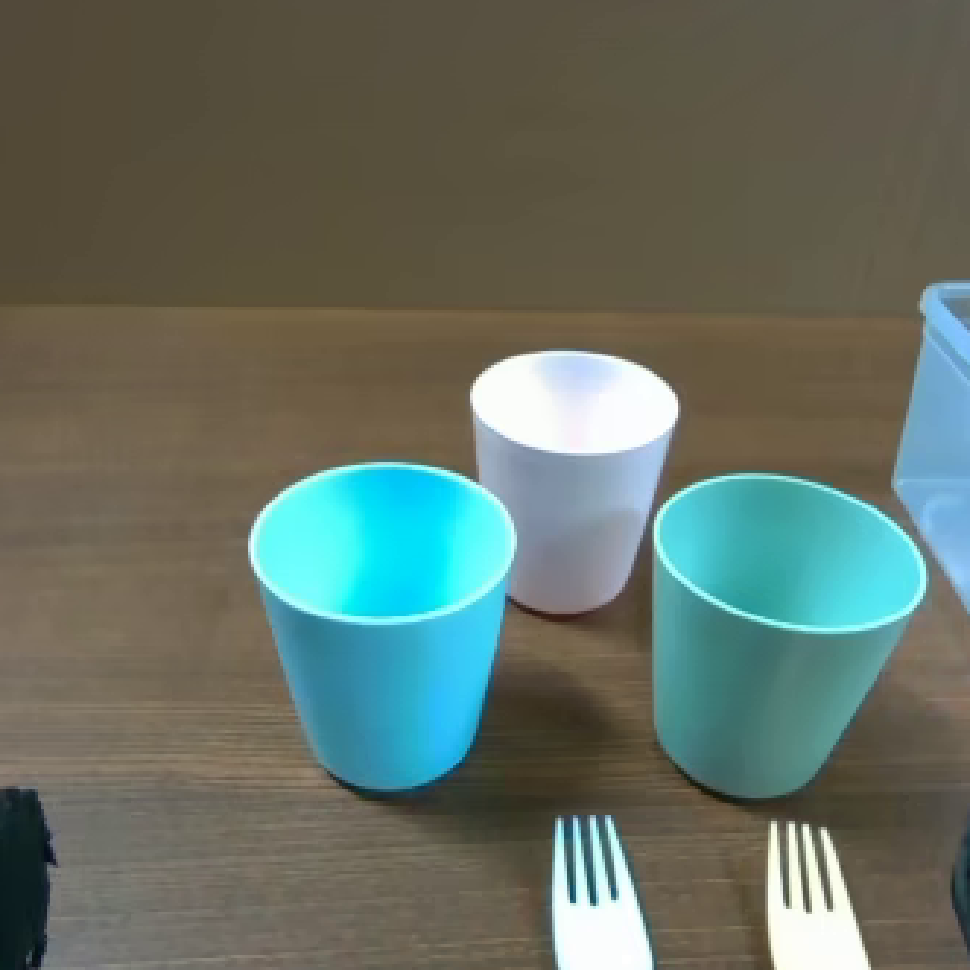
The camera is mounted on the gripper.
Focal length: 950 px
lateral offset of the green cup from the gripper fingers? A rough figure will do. 94 millimetres to the right
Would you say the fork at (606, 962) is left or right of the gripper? Right
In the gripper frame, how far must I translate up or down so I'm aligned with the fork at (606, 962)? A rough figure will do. 149 millimetres down
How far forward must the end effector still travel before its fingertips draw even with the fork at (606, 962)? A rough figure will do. Approximately 101 millimetres
